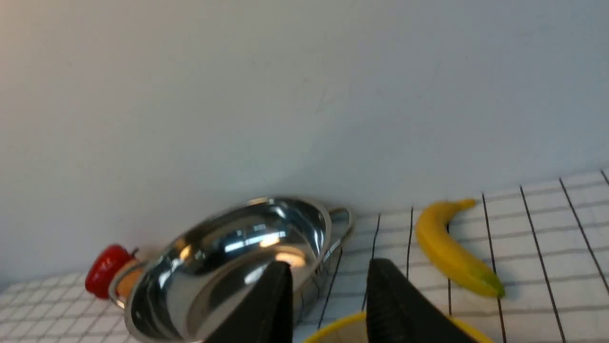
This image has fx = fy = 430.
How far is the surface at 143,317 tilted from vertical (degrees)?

38

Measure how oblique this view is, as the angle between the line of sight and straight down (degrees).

67

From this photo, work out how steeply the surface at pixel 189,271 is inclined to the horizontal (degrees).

60

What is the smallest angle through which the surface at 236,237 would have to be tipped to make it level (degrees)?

62

